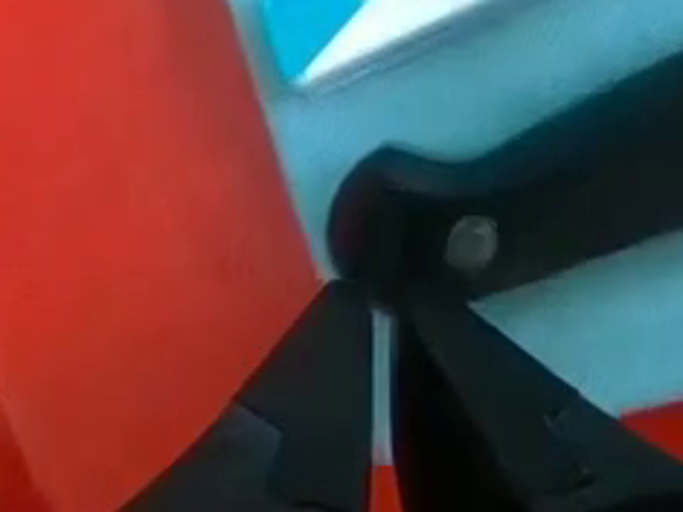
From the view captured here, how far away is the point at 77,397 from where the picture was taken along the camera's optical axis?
0.142 m

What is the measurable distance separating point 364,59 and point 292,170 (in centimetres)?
1.8

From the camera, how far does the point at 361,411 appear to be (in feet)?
0.243

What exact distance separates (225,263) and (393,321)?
0.151ft

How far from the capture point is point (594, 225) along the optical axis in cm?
10.5

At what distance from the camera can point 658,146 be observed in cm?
10.1

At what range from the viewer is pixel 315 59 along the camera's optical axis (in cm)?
10.8

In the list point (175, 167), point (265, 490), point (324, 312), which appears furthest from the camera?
point (175, 167)

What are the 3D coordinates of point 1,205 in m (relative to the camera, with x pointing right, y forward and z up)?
(-0.054, 0.145, 0.008)

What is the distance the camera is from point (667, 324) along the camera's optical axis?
110 millimetres

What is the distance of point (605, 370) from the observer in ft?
0.369

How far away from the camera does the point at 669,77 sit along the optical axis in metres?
0.102

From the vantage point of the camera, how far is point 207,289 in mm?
136

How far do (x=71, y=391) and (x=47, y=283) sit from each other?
1.7 centimetres

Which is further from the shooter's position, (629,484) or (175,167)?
(175,167)

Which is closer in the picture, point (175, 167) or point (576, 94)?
point (576, 94)

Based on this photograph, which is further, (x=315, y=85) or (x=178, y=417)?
(x=178, y=417)

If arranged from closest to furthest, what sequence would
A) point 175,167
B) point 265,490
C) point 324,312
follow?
1. point 265,490
2. point 324,312
3. point 175,167

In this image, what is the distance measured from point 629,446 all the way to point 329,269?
56 mm

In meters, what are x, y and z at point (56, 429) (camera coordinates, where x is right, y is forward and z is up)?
(-0.043, 0.143, -0.026)

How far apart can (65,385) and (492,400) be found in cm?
8.6

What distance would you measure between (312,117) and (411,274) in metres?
0.023

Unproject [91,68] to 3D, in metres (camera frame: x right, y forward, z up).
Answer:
(-0.039, 0.140, 0.029)
